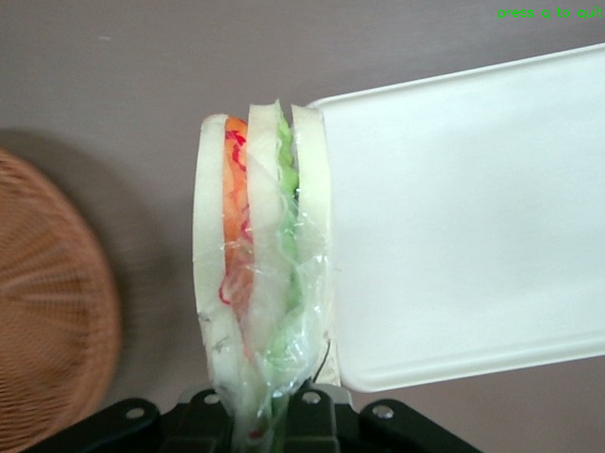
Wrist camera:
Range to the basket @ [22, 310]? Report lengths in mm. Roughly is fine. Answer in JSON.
{"estimate_mm": 388}
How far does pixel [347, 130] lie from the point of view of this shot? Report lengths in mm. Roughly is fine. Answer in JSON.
{"estimate_mm": 360}
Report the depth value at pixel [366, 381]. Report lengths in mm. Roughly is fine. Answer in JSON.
{"estimate_mm": 401}
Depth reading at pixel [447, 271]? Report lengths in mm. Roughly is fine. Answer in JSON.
{"estimate_mm": 380}
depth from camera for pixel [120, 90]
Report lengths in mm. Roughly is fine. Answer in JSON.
{"estimate_mm": 364}
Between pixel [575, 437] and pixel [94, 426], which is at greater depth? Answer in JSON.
{"estimate": "pixel [575, 437]"}
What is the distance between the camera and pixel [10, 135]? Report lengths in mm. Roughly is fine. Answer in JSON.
{"estimate_mm": 374}
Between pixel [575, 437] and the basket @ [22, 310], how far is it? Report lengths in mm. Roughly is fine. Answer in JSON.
{"estimate_mm": 531}
